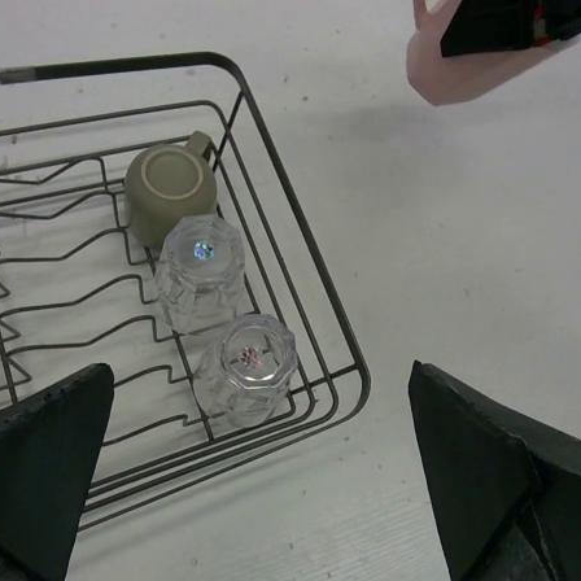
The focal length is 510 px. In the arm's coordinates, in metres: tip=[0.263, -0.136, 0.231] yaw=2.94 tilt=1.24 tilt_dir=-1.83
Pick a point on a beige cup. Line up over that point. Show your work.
Beige cup: pixel (170, 180)
Going straight down, the gripper lands at: (208, 472)
Offset right in the image ≈ -0.040 m
Offset up in the image ≈ 0.171 m
Image right, in the arm's axes = (cos(yaw), sin(yaw)) = (cos(2.94), sin(2.94)) = (-0.980, 0.200)
Image up, in the arm's axes = (-sin(yaw), cos(yaw)) = (-0.200, -0.980)
Move = offset right × image right + offset up × image up = -0.040 × (-0.980, 0.200) + 0.171 × (-0.200, -0.980) = (0.005, -0.176) m
Goal = tip + move = (0.263, -0.136) + (0.005, -0.176) = (0.268, -0.312) m
Distance to move = √(0.005² + (-0.176)²) = 0.176 m
Lined up before moving (within 0.02 m)? 0.176 ≥ 0.02, so no
